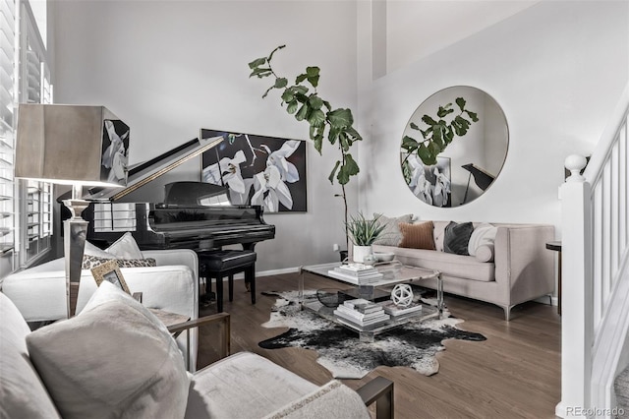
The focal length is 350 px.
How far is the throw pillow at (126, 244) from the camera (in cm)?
195.9
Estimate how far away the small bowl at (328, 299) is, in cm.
333.0
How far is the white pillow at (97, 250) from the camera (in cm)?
176.1
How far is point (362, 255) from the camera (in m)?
2.856
